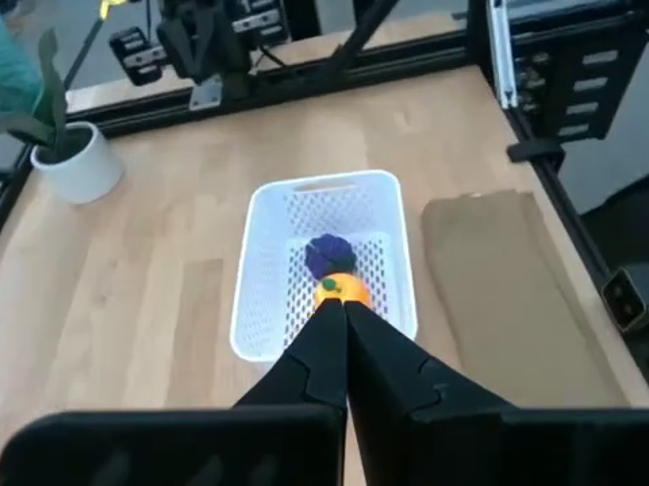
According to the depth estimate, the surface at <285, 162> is 60.3 centimeters from the camera.
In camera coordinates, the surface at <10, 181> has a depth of 65.1 centimeters.
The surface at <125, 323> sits 48.1 centimeters from the camera.
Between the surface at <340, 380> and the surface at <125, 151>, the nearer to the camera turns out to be the surface at <340, 380>.
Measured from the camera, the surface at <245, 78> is 67.3 centimeters away.
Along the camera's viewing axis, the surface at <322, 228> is 49.0 centimeters out.
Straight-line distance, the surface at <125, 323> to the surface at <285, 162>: 29.1 centimeters.
